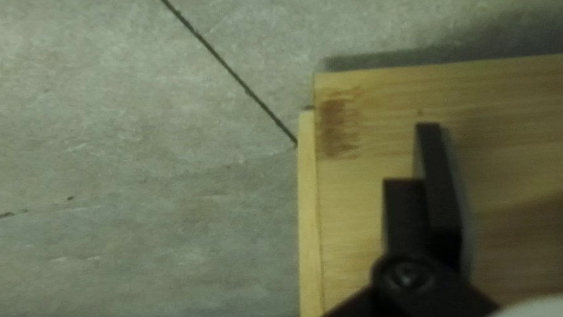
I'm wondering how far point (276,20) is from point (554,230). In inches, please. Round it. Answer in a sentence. Taking depth into account, point (554,230) and point (276,20) are 4 inches apart.
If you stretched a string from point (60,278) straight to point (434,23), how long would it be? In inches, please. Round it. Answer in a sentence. The actual distance between point (60,278) and point (434,23) is close to 10 inches.
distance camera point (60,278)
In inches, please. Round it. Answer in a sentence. Point (60,278) appears at a camera distance of 14 inches.
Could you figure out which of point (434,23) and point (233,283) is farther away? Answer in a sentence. Seen from the camera, of point (434,23) and point (233,283) the further one is point (233,283).
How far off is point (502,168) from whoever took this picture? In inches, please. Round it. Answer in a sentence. In camera coordinates, point (502,168) has a depth of 7 inches.
